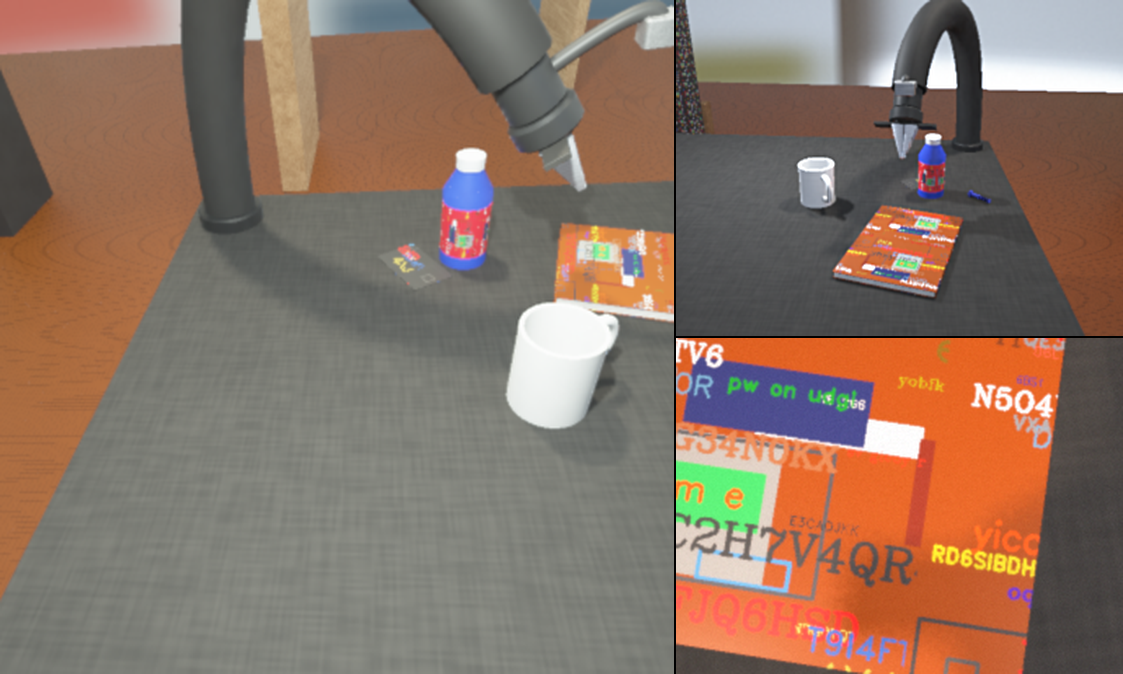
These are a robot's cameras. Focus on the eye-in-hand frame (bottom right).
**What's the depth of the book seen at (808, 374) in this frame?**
23.5 centimeters

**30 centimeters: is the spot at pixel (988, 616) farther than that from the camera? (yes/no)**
no

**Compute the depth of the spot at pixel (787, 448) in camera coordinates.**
23.3 centimeters

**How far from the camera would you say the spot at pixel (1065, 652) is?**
24.5 centimeters

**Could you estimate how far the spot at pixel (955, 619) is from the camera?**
23.2 centimeters

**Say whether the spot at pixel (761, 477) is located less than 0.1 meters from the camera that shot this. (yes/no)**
no

